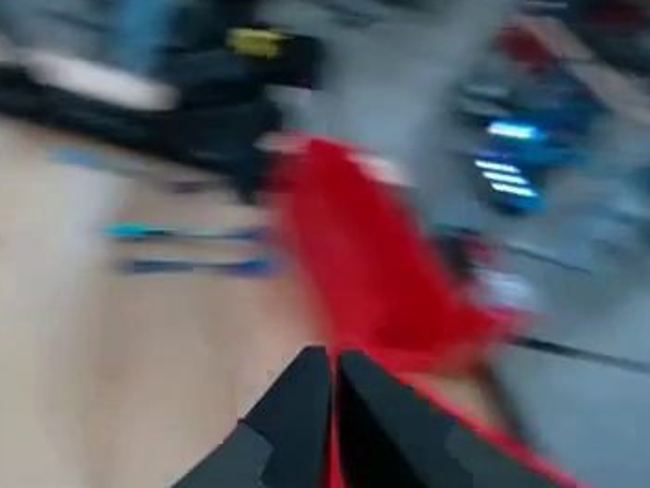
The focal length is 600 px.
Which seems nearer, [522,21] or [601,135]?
[601,135]

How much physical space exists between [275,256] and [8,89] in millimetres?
356

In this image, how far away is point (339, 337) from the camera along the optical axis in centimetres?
61.4

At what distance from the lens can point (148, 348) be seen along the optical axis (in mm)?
507

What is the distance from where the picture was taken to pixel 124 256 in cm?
57.2

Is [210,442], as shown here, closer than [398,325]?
Yes

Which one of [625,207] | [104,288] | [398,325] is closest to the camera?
[104,288]

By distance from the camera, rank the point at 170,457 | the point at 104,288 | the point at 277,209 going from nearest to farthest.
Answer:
the point at 170,457
the point at 104,288
the point at 277,209

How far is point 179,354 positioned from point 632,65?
153.45 inches

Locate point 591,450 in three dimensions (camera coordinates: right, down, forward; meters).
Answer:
(1.038, 0.809, 2.381)

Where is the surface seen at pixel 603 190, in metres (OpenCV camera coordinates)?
(1.590, -0.302, 3.586)

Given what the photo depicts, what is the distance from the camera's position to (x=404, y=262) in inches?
26.55

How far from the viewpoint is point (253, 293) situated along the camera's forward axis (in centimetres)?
62.7

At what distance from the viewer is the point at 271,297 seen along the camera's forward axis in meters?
0.637

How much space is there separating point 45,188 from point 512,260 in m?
3.009

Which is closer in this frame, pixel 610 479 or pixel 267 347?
pixel 267 347

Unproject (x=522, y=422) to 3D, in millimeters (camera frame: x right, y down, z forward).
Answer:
(213, 195, 661)

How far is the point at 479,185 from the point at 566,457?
197.8 cm

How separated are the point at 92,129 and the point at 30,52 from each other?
0.104 metres

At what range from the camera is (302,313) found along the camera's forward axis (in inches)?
25.31

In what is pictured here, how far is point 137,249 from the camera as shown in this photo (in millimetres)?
591

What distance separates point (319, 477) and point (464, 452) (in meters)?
0.017

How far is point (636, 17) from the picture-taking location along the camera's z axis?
3704mm
